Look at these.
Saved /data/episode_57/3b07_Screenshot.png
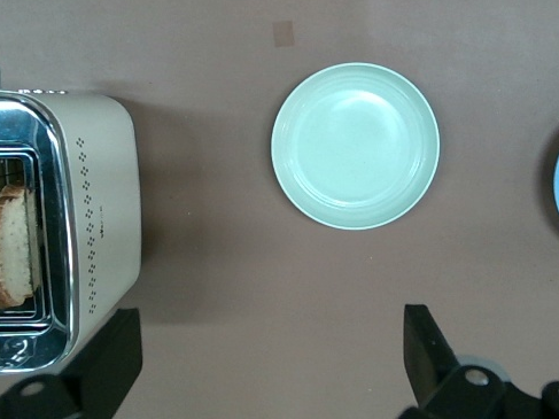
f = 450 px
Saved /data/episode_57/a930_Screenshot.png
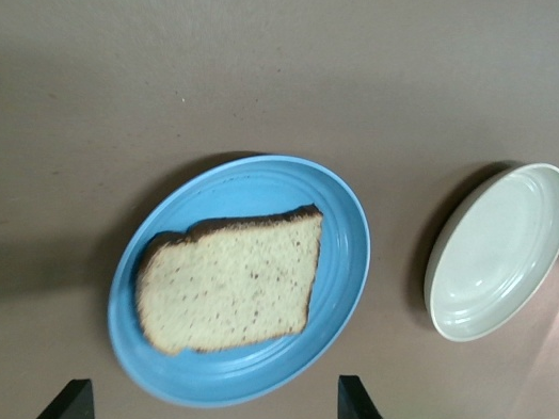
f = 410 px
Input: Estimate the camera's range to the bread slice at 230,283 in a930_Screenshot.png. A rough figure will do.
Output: Around 11 inches.
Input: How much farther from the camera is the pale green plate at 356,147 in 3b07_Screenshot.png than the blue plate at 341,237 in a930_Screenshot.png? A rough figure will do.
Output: 9 inches.
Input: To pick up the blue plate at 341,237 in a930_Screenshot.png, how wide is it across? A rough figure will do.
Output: Around 8 inches.
